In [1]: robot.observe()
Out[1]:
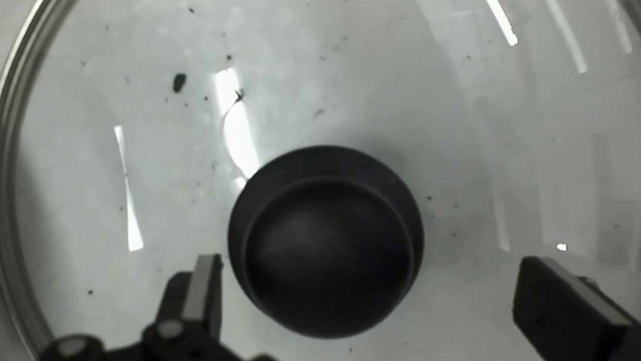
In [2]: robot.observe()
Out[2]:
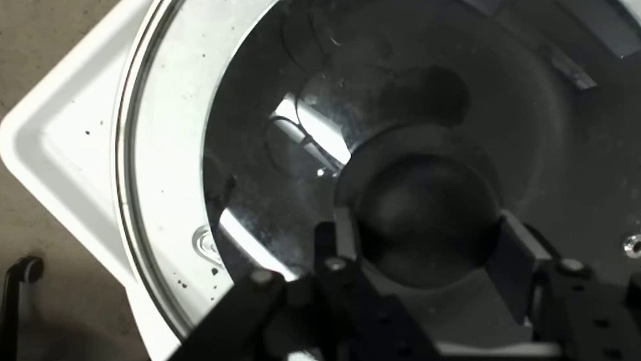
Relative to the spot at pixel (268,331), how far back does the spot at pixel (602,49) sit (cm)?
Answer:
around 7.8 cm
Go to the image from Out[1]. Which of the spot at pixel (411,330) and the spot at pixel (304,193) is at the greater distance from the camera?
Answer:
the spot at pixel (411,330)
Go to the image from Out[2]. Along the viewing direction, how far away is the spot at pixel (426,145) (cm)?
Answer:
around 16.0 cm
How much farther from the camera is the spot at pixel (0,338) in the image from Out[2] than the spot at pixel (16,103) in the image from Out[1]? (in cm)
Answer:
95.7 cm
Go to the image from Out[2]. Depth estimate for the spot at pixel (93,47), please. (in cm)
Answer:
around 32.9 cm
